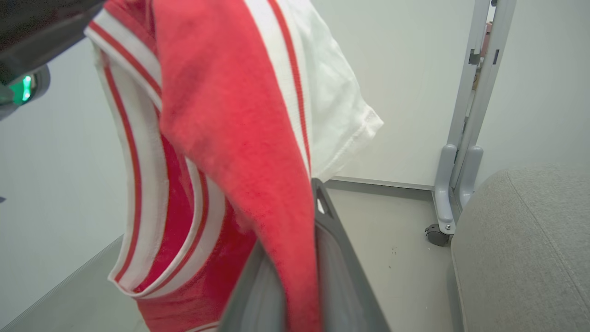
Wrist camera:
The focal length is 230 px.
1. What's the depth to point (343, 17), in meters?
It's 0.620 meters away.
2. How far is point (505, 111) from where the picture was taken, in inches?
Roughly 22.9 inches.
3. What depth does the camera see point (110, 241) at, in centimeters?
Maybe 70.0 centimeters.
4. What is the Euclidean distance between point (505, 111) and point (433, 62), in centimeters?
Straight line: 23.2 centimeters.
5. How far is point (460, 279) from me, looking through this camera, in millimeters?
Its depth is about 421 millimeters.
